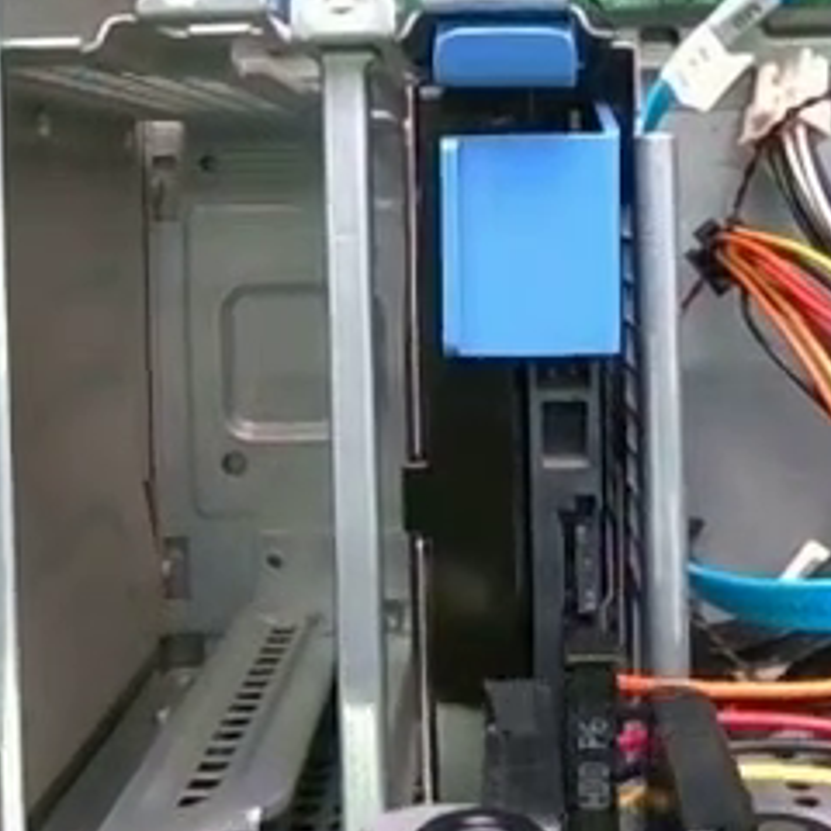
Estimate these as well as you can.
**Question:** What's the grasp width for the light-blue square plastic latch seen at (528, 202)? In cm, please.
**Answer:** Roughly 2.1 cm.

